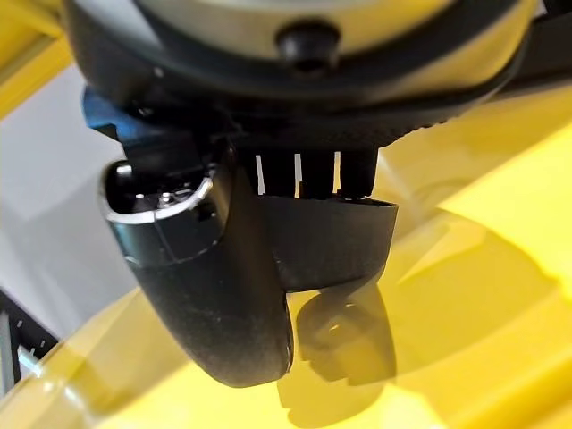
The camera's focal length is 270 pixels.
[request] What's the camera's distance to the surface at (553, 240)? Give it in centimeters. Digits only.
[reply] 9.8
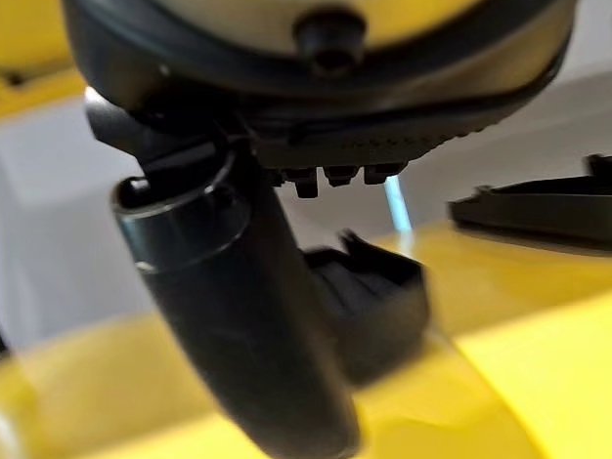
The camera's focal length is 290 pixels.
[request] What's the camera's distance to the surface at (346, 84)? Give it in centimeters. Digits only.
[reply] 5.1
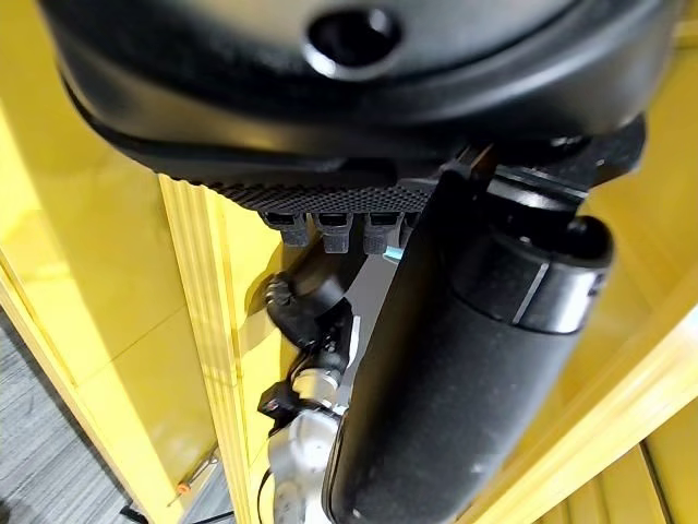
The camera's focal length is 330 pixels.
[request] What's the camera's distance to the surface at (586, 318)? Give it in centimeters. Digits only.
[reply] 5.9
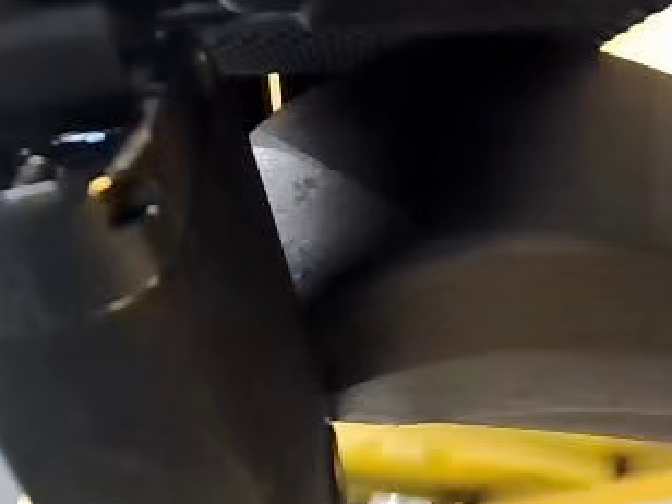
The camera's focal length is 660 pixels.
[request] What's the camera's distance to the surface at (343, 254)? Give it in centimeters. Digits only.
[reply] 8.9
